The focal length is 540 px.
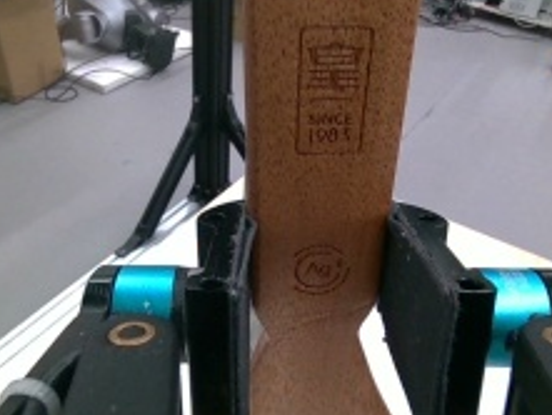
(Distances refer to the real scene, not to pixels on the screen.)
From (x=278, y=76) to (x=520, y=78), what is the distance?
2950mm

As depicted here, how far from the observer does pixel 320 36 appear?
0.082m

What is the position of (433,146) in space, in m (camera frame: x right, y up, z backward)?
(0.602, 0.234, -2.095)

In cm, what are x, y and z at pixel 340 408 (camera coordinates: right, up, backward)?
(1.2, -3.7, -10.0)

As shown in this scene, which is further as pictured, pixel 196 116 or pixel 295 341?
pixel 196 116

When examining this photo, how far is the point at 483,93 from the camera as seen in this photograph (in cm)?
252.0

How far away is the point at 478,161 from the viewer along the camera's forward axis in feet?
6.658

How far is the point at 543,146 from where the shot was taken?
85.24 inches

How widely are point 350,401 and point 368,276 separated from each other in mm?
24

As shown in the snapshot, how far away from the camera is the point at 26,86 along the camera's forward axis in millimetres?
2086

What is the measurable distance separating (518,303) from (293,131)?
0.042 meters

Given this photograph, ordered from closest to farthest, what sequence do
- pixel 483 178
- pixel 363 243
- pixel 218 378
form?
pixel 218 378
pixel 363 243
pixel 483 178

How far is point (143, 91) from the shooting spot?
2.241 m

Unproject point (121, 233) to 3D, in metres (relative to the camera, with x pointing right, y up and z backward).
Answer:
(-0.441, -0.075, -1.529)

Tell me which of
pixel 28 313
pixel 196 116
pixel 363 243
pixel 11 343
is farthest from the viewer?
pixel 196 116

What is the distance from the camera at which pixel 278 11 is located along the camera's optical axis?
80 millimetres

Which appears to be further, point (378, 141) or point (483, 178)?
point (483, 178)

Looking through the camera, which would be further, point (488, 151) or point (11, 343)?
point (488, 151)

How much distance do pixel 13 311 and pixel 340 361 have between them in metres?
1.352

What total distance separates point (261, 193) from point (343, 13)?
1.22 inches

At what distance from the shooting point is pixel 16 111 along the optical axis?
6.661 ft

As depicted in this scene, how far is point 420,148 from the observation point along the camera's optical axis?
6.775 ft

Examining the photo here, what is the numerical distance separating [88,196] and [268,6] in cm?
167.3
